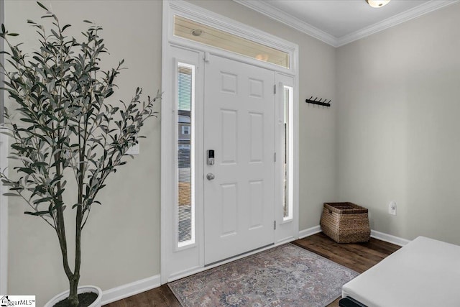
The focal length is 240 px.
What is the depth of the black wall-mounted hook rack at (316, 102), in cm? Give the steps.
Endpoints: (305, 99), (331, 103)
True size ≈ 37.4 cm
Size in pixels = √((331 - 305)² + (103 - 99)²) = 26 px
Depth = focal length × true size / size in pixels = 240 × 37.4 / 26 = 345.2 cm
